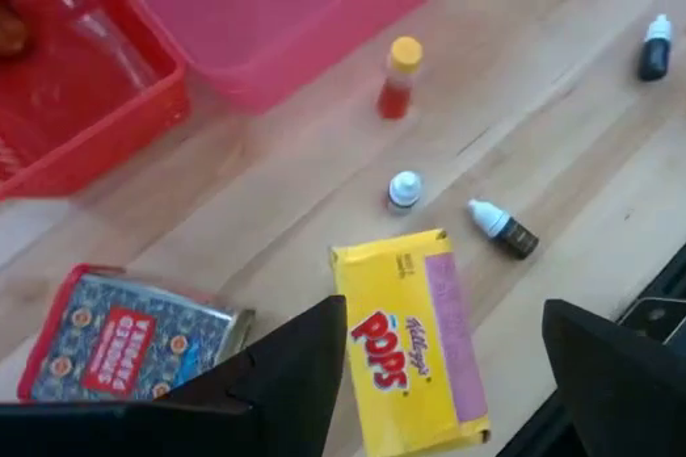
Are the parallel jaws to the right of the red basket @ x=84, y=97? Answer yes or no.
Yes.
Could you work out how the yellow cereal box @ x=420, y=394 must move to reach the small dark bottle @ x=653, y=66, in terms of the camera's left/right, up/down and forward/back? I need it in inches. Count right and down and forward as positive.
7, -7, 6
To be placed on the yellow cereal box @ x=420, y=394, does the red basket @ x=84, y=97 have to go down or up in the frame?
down
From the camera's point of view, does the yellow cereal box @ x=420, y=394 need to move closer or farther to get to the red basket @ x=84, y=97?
farther
